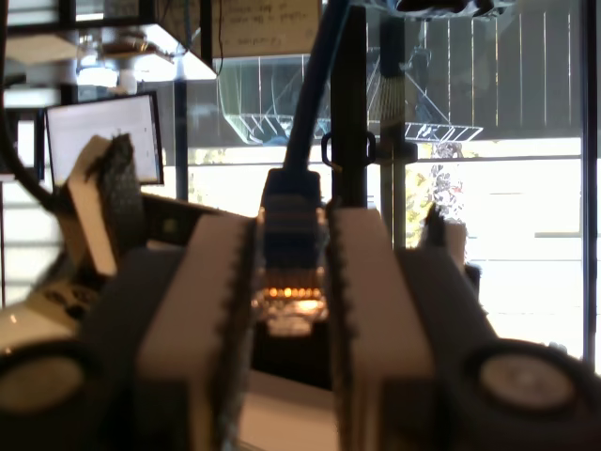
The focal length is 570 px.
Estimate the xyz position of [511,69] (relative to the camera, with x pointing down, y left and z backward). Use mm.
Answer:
(-775, -1031, -2792)

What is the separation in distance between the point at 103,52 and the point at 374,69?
122.1 centimetres

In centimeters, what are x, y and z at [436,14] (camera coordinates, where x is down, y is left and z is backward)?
(-71.5, -46.0, -192.2)

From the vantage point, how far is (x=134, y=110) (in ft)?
6.55

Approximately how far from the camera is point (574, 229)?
2.86 metres

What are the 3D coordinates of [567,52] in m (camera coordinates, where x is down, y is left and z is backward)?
(-0.839, -1.278, -2.736)

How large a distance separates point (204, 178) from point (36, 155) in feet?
2.66

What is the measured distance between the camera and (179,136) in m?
2.59

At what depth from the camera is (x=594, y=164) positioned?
101.36 inches

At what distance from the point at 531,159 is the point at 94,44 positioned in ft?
7.01

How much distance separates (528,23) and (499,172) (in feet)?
2.38

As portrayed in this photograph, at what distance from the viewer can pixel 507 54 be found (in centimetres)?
277.7

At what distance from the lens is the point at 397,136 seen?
259.9cm

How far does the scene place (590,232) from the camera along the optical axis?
2606 mm

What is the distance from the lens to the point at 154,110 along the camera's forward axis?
77.68 inches

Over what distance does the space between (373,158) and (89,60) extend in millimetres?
1162

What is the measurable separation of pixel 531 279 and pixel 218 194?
5.484ft

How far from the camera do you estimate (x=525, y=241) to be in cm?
298.6
